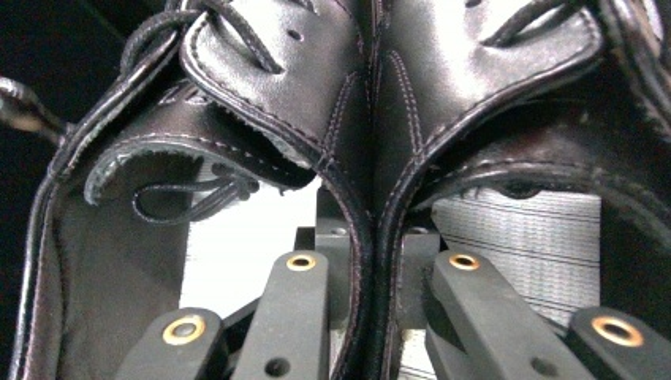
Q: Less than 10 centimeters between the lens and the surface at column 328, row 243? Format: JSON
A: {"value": true}
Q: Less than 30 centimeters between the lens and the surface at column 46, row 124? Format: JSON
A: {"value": true}
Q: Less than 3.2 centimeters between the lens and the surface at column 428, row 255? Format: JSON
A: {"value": false}
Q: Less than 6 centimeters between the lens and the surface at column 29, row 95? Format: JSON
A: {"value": false}
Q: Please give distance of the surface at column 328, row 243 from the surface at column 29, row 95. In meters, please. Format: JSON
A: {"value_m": 0.151}
